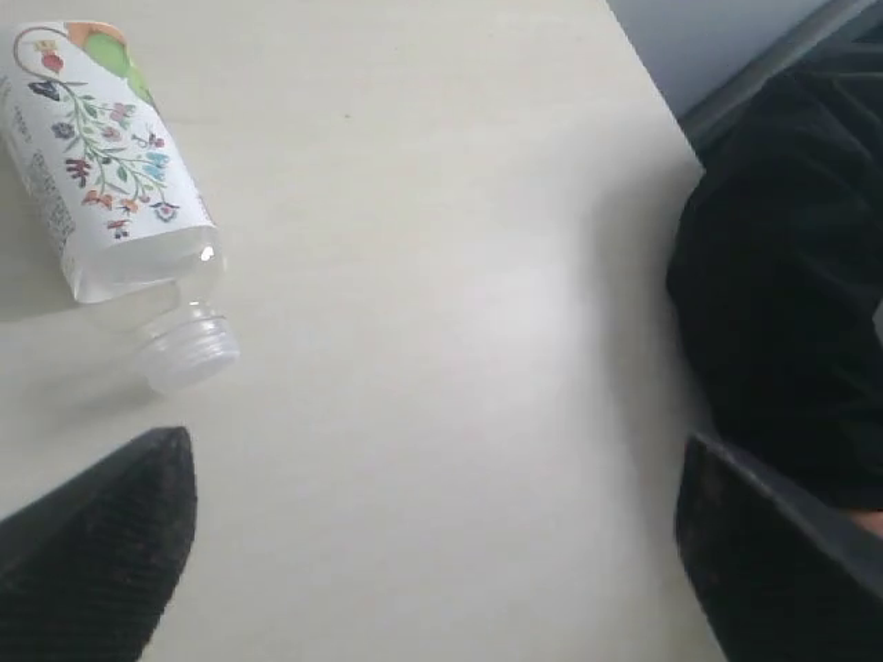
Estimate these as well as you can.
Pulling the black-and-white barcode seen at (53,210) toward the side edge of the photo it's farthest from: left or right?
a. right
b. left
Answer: a
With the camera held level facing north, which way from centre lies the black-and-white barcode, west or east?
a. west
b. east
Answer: a
